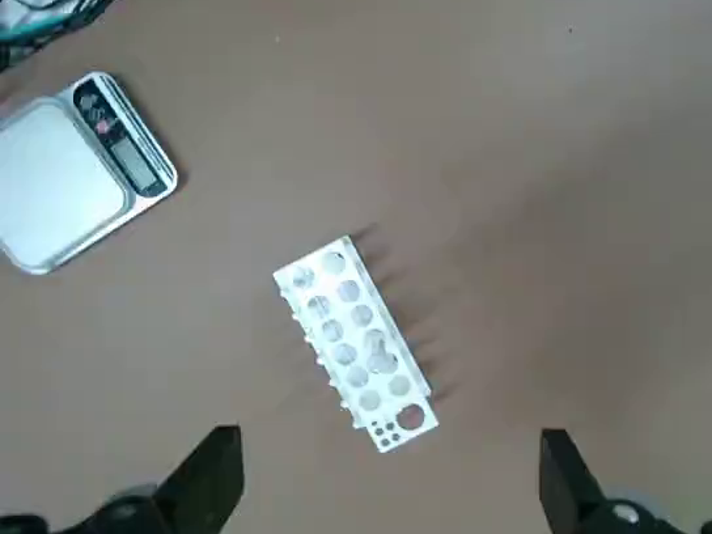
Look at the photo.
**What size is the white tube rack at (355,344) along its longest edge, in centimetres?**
22

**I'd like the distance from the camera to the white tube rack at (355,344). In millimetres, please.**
521

